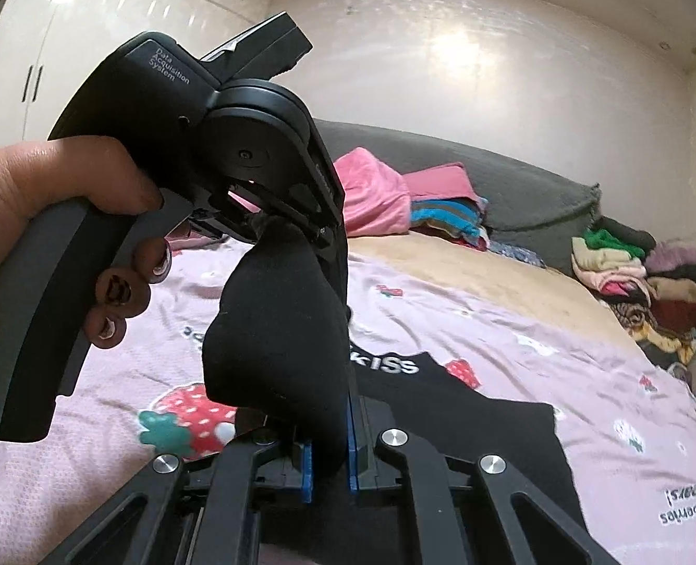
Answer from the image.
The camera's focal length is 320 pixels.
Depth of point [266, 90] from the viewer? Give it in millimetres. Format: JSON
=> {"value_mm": 81}
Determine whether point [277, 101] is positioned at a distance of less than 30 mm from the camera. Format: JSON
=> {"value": false}
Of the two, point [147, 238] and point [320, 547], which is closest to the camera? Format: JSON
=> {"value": "point [147, 238]"}
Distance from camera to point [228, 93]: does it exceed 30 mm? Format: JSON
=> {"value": true}
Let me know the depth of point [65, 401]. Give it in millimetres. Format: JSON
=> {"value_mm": 174}
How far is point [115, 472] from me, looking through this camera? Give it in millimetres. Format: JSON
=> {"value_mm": 141}
